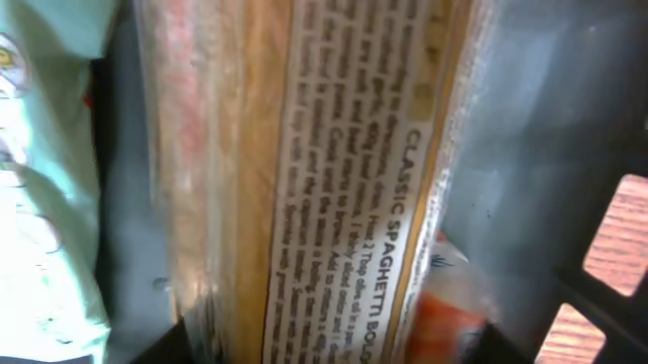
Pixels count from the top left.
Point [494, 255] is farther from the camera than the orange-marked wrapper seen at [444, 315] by 3.8 cm.
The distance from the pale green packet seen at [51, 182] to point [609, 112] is 13.8 cm.
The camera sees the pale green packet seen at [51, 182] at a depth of 8.0 cm.
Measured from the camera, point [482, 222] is 9.8 cm away.
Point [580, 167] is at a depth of 8.6 cm.
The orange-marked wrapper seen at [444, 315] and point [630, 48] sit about 7.6 cm from each other.
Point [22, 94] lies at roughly 7.2 cm from the camera.
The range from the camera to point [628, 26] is 7.5 cm.
